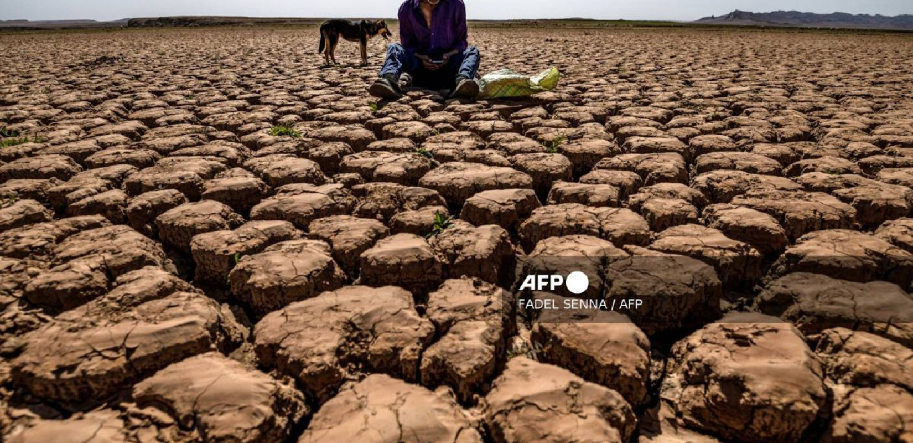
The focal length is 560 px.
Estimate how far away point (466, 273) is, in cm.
197.2
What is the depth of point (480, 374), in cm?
163.1
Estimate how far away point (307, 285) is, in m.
1.89
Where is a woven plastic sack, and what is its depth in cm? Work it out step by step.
Position in the image: (518, 83)
Endpoints: (481, 87), (560, 78)
Span in the image = sqrt((560 - 481)**2 + (87 - 78)**2) = 80 px
Real span ~ 55.9 cm
Distance from the camera = focal length * real span / span in the image = 560 * 55.9 / 80 = 391.3 cm
